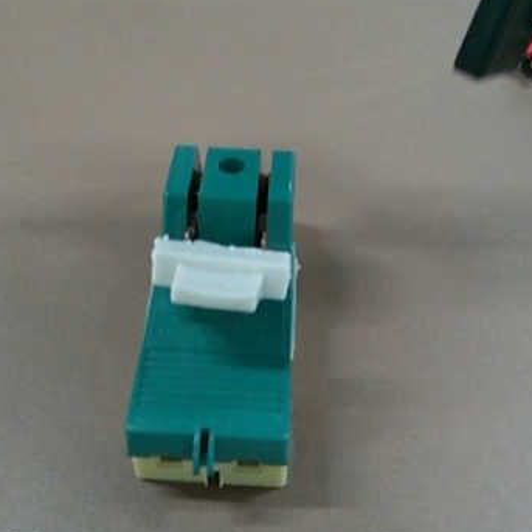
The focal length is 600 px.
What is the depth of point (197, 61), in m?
0.334
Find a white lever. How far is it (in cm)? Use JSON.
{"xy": [219, 272], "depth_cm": 16.1}
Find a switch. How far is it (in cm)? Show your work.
Pixel: (216, 357)
Edges: (146, 313), (295, 320)
Apparent size = sqrt((295 - 146)^2 + (320 - 313)^2) = 149 px
Physical size: about 4.3 cm
Depth = focal length * physical size / apparent size = 600 * 4.3 / 149 = 17.3 cm
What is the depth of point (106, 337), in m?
0.210
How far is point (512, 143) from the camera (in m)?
0.289
